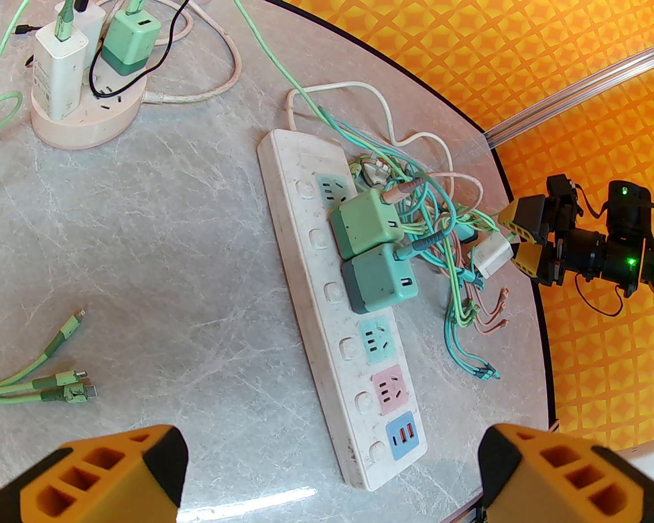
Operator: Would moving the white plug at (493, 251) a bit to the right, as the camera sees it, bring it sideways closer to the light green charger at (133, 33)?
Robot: no
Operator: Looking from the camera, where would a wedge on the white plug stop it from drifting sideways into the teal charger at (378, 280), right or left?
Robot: left
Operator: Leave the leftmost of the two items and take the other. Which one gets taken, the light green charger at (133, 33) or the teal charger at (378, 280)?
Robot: the teal charger
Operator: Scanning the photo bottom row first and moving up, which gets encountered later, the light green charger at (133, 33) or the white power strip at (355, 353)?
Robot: the light green charger
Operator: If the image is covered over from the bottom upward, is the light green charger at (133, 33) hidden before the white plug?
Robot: no
